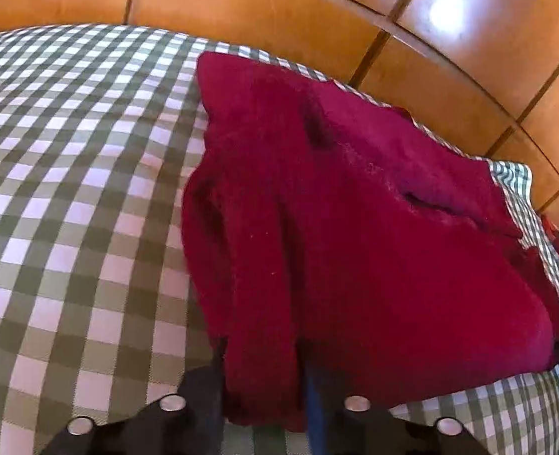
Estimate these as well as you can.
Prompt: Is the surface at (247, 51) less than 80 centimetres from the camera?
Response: Yep

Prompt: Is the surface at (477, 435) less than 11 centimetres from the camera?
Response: Nope

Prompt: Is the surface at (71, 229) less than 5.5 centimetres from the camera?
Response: Nope

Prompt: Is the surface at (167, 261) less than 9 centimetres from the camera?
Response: Nope

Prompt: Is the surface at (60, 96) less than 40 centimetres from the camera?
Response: Yep

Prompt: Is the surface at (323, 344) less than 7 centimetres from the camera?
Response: Nope

